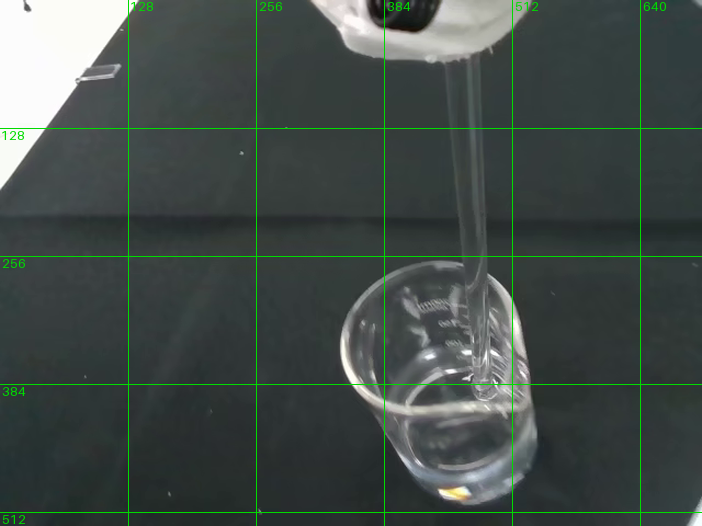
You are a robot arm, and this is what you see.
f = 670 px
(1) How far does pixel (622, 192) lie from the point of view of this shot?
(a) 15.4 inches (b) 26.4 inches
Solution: (a) 15.4 inches
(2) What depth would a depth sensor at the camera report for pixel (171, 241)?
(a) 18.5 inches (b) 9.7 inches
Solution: (a) 18.5 inches
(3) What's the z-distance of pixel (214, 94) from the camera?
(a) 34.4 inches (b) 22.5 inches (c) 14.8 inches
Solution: (b) 22.5 inches
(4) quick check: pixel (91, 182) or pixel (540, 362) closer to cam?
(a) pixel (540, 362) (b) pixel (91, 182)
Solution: (a) pixel (540, 362)
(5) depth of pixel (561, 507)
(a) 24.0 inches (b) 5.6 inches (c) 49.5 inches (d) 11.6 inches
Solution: (d) 11.6 inches
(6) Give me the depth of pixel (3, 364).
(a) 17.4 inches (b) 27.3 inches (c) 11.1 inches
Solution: (a) 17.4 inches
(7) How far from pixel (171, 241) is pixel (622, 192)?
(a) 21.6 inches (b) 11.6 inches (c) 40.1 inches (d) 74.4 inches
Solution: (b) 11.6 inches
